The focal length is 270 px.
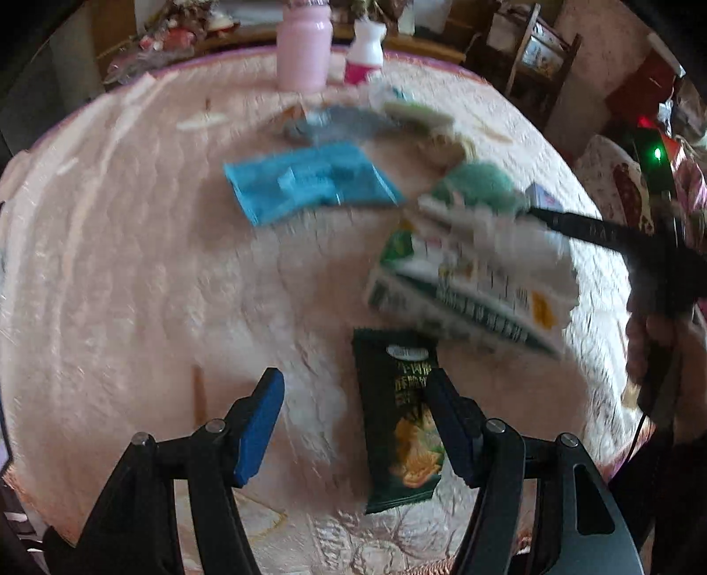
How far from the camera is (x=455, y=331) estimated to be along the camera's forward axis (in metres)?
0.134

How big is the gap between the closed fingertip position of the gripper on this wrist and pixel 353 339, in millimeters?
19

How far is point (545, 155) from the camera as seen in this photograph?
1.020ft

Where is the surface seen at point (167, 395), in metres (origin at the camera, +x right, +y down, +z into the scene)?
(-0.104, 0.051, 0.120)

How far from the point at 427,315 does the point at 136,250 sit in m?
0.205

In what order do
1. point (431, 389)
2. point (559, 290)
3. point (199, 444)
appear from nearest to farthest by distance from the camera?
point (199, 444), point (431, 389), point (559, 290)

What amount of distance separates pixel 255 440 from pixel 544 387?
0.184 m

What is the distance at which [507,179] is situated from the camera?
170 mm

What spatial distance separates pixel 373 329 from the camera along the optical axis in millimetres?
153

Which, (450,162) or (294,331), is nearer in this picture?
(294,331)

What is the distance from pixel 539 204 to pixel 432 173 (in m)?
0.109

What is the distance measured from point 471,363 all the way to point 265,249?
0.485 ft

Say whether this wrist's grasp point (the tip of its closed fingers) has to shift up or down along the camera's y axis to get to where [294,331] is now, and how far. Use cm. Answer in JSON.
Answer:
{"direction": "up", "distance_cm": 1.9}

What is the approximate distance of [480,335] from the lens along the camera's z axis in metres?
0.130

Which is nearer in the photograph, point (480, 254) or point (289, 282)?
point (480, 254)

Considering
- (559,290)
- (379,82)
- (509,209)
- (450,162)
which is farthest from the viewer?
(379,82)

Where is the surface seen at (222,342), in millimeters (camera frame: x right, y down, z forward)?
(-73, 22, 138)

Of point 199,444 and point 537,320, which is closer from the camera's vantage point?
point 199,444

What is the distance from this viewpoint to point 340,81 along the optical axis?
29.9 cm

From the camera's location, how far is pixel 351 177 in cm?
17.7

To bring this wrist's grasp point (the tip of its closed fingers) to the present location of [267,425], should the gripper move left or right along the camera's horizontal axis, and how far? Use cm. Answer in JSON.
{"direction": "left", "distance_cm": 3.1}

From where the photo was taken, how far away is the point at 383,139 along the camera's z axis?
0.768 ft

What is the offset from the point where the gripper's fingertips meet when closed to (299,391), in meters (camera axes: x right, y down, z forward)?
(-0.027, 0.011, 0.003)

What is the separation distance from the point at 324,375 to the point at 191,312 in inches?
3.44

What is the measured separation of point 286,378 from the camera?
0.444ft

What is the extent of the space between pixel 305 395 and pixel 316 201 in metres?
0.125

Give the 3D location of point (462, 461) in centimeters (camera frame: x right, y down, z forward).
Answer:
(3.4, 4.9, 6.9)
